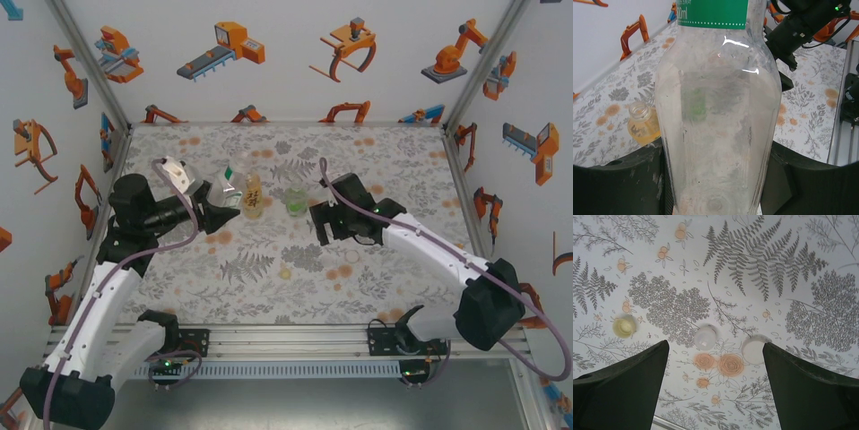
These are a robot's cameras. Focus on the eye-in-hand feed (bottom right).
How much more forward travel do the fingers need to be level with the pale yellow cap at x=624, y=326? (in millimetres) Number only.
76
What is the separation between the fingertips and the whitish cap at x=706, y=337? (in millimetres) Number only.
101
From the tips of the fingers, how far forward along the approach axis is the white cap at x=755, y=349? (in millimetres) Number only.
46
